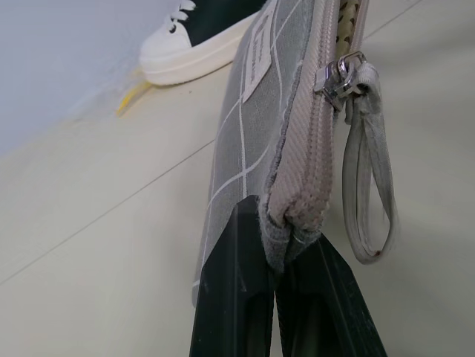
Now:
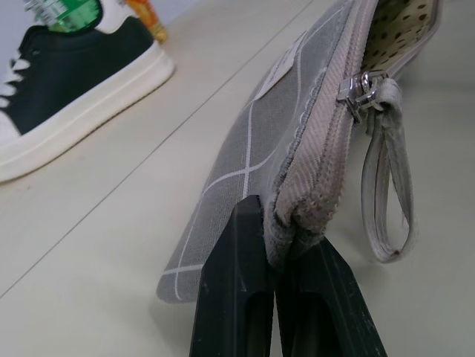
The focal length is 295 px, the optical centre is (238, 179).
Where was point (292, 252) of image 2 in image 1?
on the gripper
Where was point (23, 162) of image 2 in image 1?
[187, 71]
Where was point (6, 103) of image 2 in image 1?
[185, 17]
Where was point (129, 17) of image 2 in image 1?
out of view
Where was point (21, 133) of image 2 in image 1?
[192, 45]
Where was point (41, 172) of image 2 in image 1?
[200, 82]
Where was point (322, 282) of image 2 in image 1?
on the gripper
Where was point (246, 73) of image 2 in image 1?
[417, 10]
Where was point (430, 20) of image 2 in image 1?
out of view
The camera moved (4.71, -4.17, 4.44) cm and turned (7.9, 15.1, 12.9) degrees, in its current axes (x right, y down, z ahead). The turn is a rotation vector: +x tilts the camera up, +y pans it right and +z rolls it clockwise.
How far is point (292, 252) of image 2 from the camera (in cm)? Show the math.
Match in image 1: it moves with the camera, so can't triangulate
Depth ~ 6.5 cm
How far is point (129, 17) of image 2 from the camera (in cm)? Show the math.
Match in image 1: out of view, so can't triangulate
Depth ~ 32.6 cm
